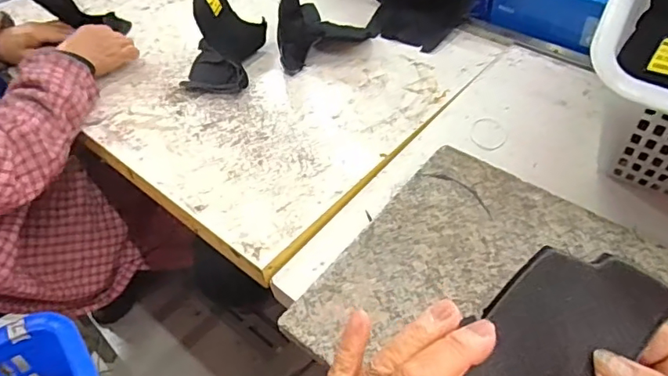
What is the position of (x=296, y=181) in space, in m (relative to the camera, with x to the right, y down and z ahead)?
(-0.045, -0.008, 0.638)

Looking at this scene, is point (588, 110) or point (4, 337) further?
point (588, 110)

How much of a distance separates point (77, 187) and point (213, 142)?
0.955 ft

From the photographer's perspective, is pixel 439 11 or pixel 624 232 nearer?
pixel 624 232

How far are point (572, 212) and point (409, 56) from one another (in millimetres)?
371

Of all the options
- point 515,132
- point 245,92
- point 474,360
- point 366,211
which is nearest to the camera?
point 474,360

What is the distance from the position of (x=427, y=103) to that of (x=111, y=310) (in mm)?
961

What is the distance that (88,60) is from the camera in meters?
0.757

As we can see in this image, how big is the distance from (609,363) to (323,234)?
15.73 inches

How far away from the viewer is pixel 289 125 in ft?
2.336

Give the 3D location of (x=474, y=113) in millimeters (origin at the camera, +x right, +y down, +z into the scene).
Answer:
(191, -102, 702)

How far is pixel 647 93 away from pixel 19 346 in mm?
611

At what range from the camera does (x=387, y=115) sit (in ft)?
2.333

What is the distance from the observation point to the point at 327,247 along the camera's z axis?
587 millimetres

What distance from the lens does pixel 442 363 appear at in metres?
0.213

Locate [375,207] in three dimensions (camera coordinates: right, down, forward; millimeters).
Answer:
(49, 23, 614)

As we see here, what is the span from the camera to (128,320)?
128.7 centimetres

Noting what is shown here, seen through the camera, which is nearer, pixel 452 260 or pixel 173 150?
pixel 452 260

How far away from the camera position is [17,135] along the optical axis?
629 mm

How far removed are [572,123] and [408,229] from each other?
0.297 metres

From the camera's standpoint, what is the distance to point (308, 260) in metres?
0.578

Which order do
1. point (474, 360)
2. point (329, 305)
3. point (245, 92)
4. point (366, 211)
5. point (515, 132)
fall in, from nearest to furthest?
point (474, 360), point (329, 305), point (366, 211), point (515, 132), point (245, 92)

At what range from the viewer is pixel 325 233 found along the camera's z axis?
0.605m
